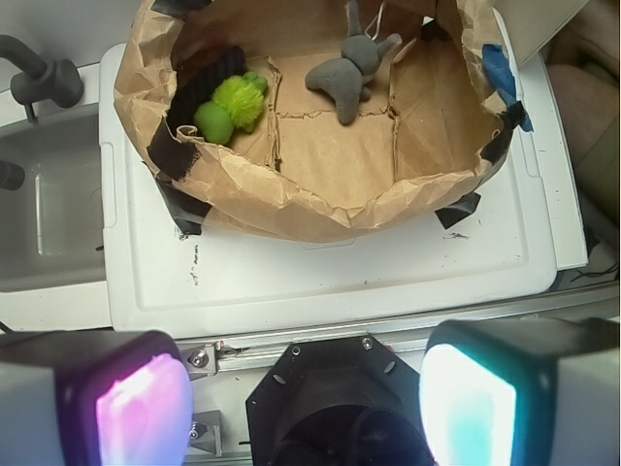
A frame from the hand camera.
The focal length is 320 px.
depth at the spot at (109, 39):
0.302 meters
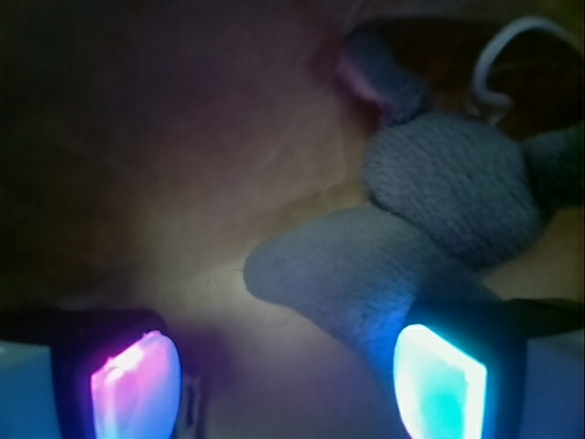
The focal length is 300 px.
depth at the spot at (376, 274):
0.067 meters
